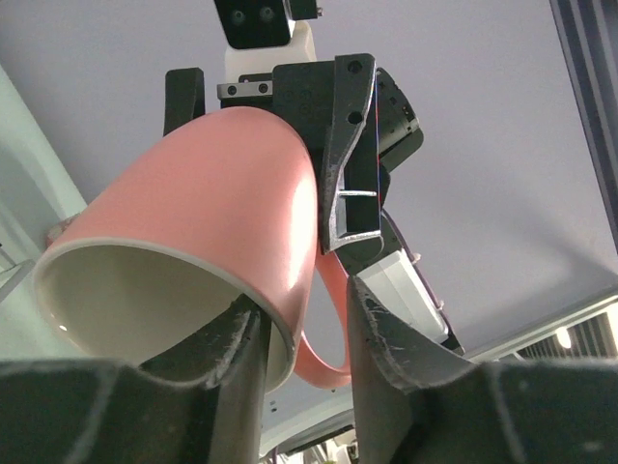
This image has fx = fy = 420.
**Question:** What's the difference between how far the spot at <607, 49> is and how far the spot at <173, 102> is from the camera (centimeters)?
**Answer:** 181.4

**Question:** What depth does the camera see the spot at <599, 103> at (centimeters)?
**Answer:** 225.7

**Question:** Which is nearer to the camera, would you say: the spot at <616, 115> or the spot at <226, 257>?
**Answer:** spot at <226, 257>

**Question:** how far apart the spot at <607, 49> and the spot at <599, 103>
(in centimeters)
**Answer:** 31.1

